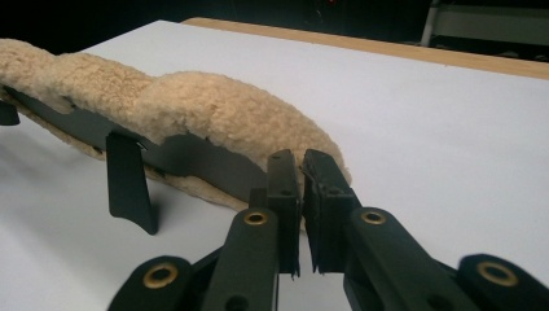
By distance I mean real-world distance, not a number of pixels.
A straight line from the spot at pixel [124, 223] to the spot at pixel [461, 17] would be 1.871 meters long.
From the lens, the spot at pixel [449, 153] is about 0.254 meters away.
In terms of distance to the camera, between the spot at pixel [461, 17] and the spot at pixel [499, 170] the larger belongs to the spot at pixel [461, 17].
The direct distance between the spot at pixel [390, 149] and the spot at pixel [70, 233] works out to 0.279 meters.
The direct distance between the spot at pixel [449, 153] and the spot at pixel [464, 123] works out to 0.056 meters.
In the comparison between the spot at pixel [390, 149] and the spot at pixel [70, 233], the closer to the camera is the spot at pixel [70, 233].
